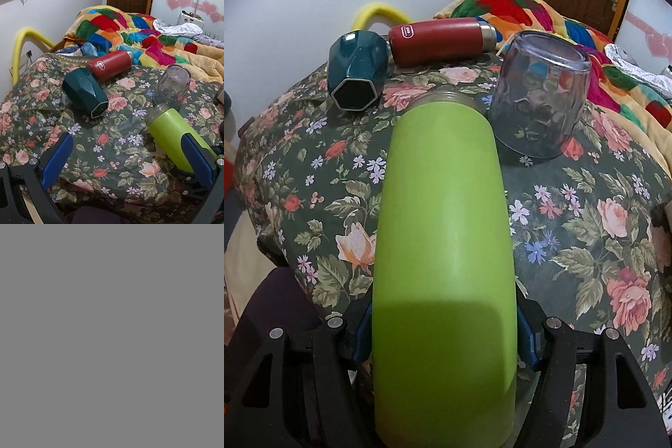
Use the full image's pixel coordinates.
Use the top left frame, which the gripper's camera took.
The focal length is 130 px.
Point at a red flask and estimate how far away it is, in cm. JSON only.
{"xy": [109, 65], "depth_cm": 28.9}
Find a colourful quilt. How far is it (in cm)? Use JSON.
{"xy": [148, 37], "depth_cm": 66.9}
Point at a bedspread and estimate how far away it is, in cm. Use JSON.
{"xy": [105, 147], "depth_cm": 21.2}
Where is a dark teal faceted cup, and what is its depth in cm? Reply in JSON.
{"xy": [84, 92], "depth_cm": 21.5}
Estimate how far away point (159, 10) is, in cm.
165.9
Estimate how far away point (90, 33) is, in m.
0.607
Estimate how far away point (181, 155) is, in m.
0.164
